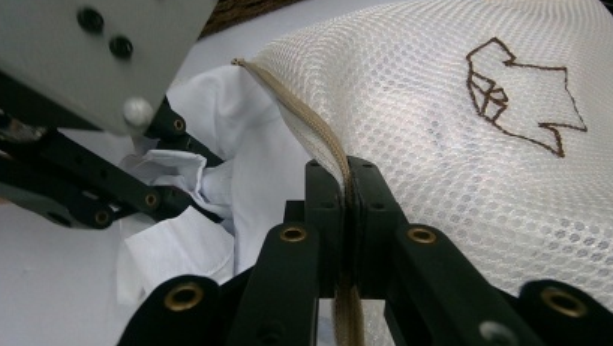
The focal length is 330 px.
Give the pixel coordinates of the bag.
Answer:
[444,143]

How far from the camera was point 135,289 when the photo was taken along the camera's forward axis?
17.6cm

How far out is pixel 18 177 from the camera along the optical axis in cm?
10.4

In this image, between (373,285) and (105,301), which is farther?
(105,301)

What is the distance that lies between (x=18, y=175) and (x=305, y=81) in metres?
0.111

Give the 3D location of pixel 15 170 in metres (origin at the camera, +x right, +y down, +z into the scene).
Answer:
(-0.093, -0.001, 0.104)

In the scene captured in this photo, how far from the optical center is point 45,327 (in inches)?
6.60

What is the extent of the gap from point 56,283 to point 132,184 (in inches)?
3.59

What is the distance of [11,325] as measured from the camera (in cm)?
16.7

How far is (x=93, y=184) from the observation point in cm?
12.2

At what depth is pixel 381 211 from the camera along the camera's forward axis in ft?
0.252

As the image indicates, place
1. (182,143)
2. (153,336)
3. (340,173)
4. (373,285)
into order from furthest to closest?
(182,143) → (340,173) → (373,285) → (153,336)

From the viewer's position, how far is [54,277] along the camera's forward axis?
0.177m

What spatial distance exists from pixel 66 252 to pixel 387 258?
7.37 inches

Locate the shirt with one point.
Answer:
[219, 150]

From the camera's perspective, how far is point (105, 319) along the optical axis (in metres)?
0.170

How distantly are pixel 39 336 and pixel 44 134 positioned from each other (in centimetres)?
12.2

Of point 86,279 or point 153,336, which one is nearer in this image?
point 153,336

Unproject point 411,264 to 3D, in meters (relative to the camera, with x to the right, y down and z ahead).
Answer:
(0.020, 0.018, 0.063)
